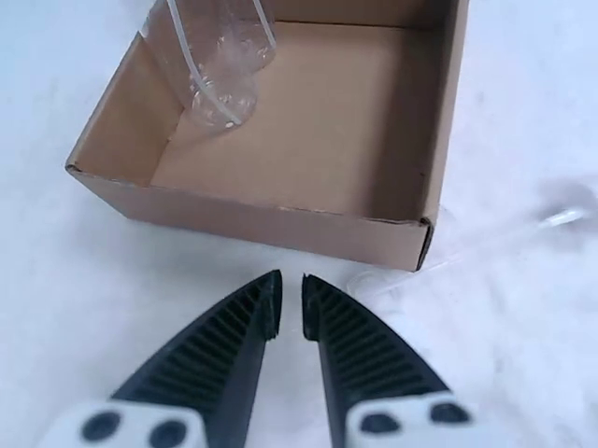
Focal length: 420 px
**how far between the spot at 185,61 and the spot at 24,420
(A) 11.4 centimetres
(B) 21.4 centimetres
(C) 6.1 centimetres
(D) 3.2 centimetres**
(B)

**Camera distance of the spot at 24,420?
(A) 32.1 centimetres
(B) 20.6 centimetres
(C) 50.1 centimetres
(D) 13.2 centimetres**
(B)

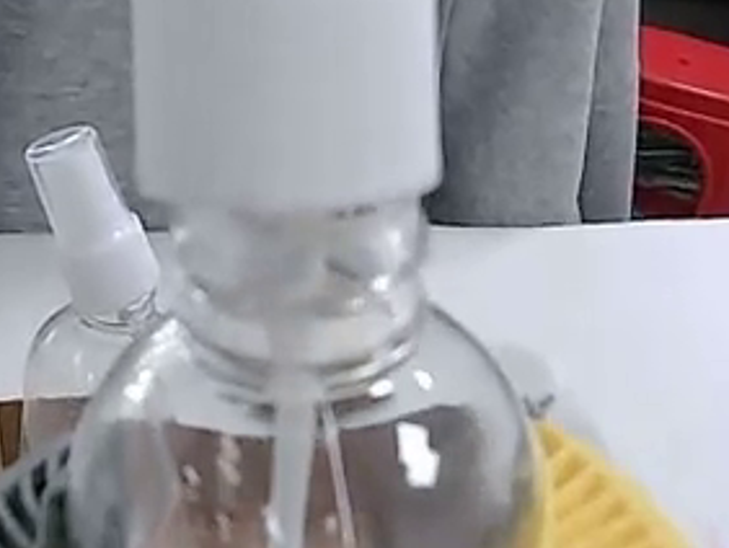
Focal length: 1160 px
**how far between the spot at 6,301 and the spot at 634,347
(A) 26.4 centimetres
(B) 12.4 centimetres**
(A)

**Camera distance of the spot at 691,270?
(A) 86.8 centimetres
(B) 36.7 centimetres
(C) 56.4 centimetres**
(C)

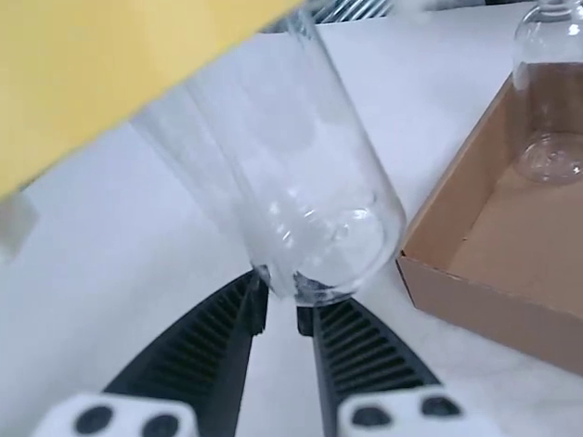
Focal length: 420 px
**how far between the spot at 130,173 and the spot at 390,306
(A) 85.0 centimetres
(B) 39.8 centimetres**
(B)

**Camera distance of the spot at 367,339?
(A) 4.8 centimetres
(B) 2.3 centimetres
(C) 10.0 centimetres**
(C)

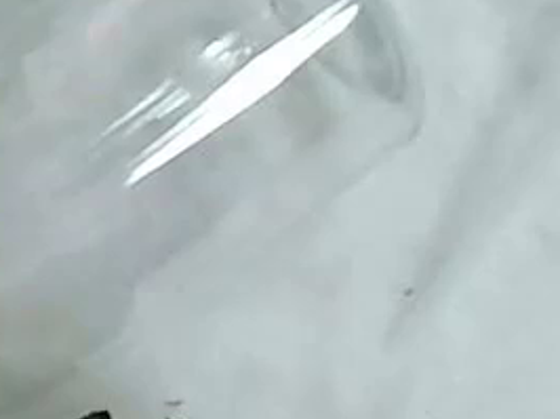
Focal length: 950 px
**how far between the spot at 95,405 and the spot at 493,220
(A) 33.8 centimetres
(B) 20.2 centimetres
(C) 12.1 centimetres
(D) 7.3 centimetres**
(D)

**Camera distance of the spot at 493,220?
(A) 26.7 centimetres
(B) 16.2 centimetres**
(B)

